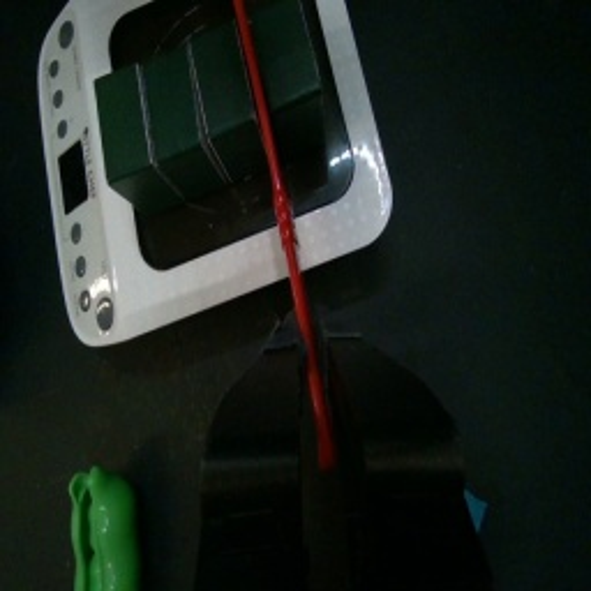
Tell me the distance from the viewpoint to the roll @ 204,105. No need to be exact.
148 mm
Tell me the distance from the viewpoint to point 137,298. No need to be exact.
187 mm
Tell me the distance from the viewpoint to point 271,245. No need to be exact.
180 mm
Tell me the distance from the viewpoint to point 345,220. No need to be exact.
174 mm
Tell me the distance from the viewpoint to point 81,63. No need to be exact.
205 mm
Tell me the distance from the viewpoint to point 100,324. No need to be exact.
191 mm
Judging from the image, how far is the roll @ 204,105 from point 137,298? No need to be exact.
84 mm
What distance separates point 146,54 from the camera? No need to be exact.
203 mm
